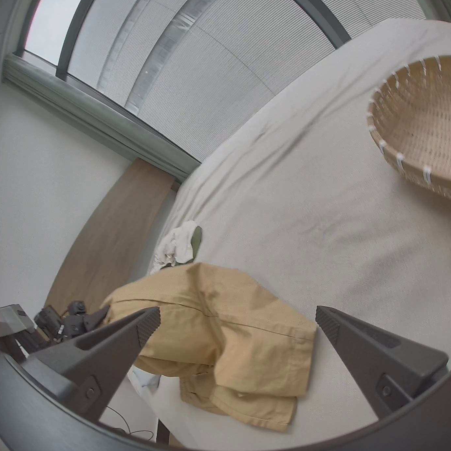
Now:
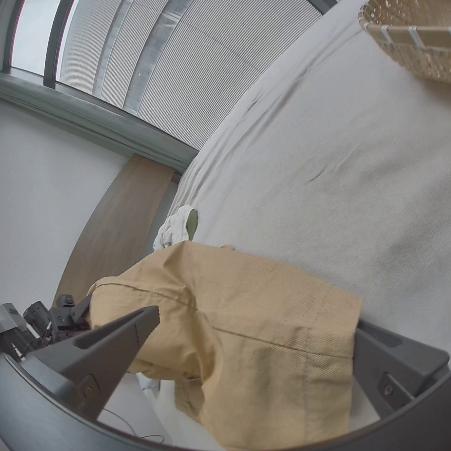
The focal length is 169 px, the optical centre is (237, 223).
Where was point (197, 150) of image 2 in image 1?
[198, 162]
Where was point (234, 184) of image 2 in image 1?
[240, 214]
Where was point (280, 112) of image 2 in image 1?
[286, 158]
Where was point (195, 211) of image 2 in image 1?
[199, 228]
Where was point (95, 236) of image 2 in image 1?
[94, 236]
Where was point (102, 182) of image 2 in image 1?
[103, 182]
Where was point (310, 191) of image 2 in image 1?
[303, 240]
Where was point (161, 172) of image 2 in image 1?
[162, 178]
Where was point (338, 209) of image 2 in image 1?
[321, 259]
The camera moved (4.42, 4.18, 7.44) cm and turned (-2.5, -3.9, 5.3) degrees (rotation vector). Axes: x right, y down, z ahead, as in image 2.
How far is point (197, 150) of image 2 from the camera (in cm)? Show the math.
In image 1: (198, 162)
Lens distortion: too large to triangulate
Depth by eye ≈ 128.7 cm
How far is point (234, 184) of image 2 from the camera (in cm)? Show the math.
In image 1: (240, 214)
Lens distortion: small
Corrected for the turn = (240, 214) rotated by (2.5, 3.9, -5.3) degrees = (250, 206)
Shift in y = 206 - 184 = 22 px
Pixels from centre = 206 - 223 = -17 px
Depth = (focal length × move down - pixels from centre × move ahead) / shift = (169 × 4.18 - (-17) × 7.44) / 22 = (706.42 - (-126.48)) / 22 = 832.9 / 22 = 37.9 cm
